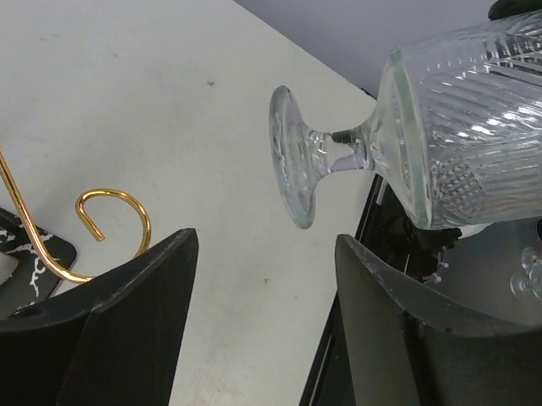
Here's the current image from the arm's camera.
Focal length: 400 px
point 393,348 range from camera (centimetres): 7.2
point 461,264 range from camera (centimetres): 69.6
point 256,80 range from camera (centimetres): 64.5
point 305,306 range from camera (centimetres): 55.4
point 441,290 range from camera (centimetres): 65.9
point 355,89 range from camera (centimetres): 73.1
